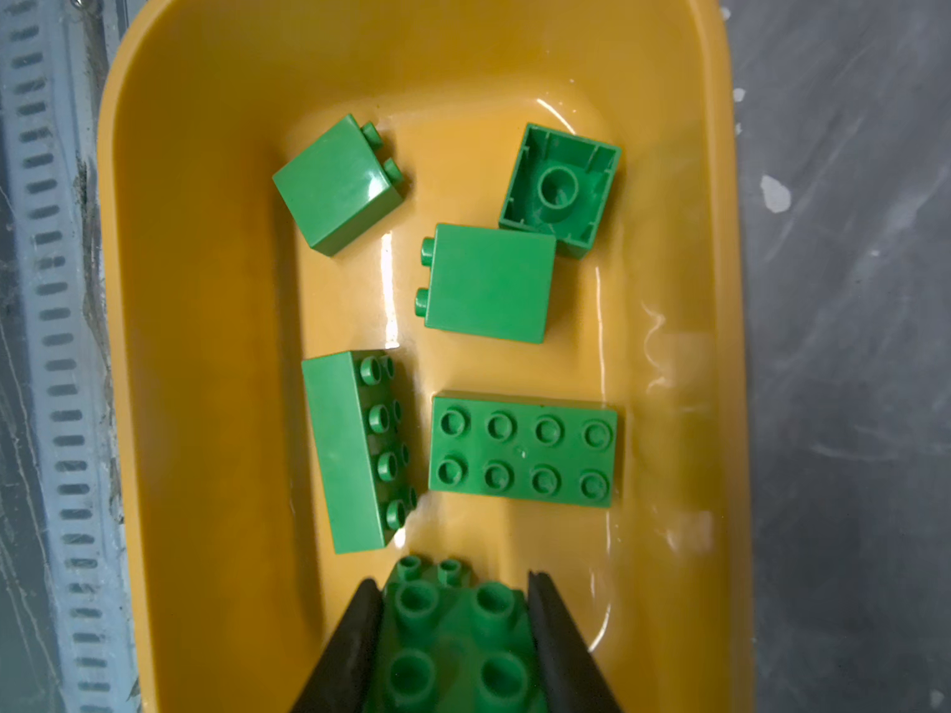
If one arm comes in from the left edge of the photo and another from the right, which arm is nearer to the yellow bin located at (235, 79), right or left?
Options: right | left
left
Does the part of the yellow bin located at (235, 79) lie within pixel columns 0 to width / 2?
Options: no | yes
yes
